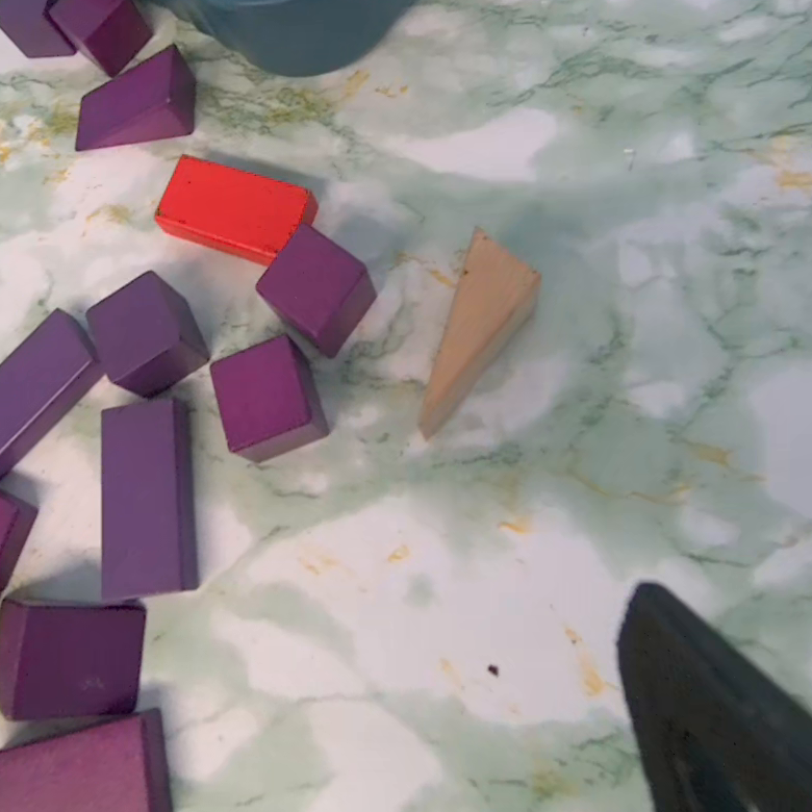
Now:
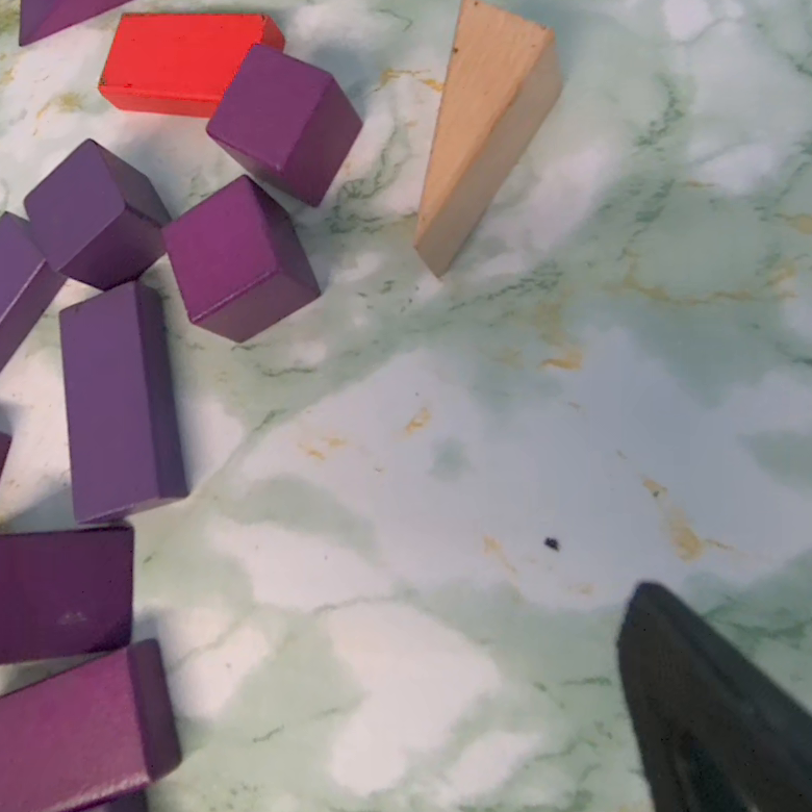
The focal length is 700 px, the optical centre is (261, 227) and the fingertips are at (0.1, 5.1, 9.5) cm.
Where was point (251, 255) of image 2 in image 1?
[287, 404]
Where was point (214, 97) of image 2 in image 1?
[258, 251]
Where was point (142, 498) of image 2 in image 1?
[165, 588]
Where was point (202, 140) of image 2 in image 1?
[238, 277]
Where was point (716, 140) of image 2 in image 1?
[645, 371]
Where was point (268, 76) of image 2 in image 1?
[313, 255]
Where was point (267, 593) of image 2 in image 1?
[259, 681]
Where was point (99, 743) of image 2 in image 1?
[109, 796]
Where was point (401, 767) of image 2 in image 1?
out of view
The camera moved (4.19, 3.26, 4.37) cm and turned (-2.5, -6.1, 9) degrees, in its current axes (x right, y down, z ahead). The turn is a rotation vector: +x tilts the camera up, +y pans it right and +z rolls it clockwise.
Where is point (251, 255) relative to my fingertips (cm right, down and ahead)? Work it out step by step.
Match in image 1: (287, 404)
Lens distortion: small
Without the rotation = (287, 404) rotated by (2.5, 6.1, -9) degrees = (386, 362)
Disparity in x = 386 − 251 = 135 px
Pixels from centre = 386 − 261 = 125 px
Depth = (focal length × move right − pixels from centre × move ahead) / disparity = (700 × 4.19 − 125 × 4.37) / 135 = (2933 − 546.25) / 135 = 2386.75 / 135 = 17.7 cm
Right of the camera = (x − centre x) × depth / focal length = (251 − 261) × 17.7 / 700 = -0.3 cm
Down from the camera = (y − centre y) × depth / focal length = (255 − 227) × 17.7 / 700 = 0.7 cm
Offset = (right, down, depth) − fingertips = (-0.3, 0.7, 17.7) − (0.1, 5.1, 9.5) = (-0.4, -4.4, 8.2) cm
Between the fingers? no
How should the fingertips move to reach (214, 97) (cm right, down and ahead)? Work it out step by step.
Match in image 1: (258, 251)
Lens distortion: small
Without the rotation = (258, 251) rotated by (2.5, 6.1, -9) degrees = (334, 215)
Disparity in x = 334 − 214 = 120 px
Pixels from centre = 334 − 261 = 73 px
Depth = (focal length × move right − pixels from centre × move ahead) / disparity = (700 × 4.19 − 73 × 4.37) / 120 = (2933 − 319.01) / 120 = 2613.99 / 120 = 21.8 cm
Right of the camera ≈ -1.5 cm
Down from the camera ≈ -3.8 cm
Offset = (right, down, depth) − fingertips = (-1.5, -3.8, 21.8) − (0.1, 5.1, 9.5) = (-1.6, -8.9, 12.3) cm
Between the fingers? no
